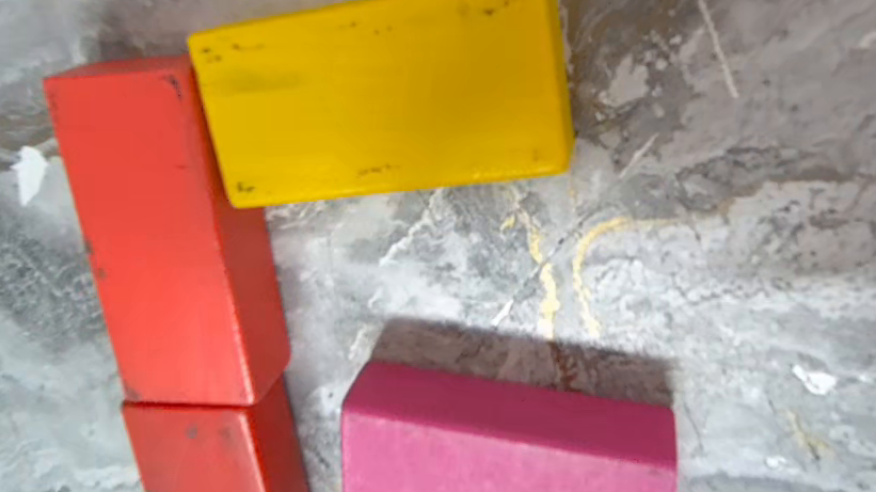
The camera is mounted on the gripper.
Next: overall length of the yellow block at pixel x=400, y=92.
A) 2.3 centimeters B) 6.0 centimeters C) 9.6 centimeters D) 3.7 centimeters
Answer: B) 6.0 centimeters
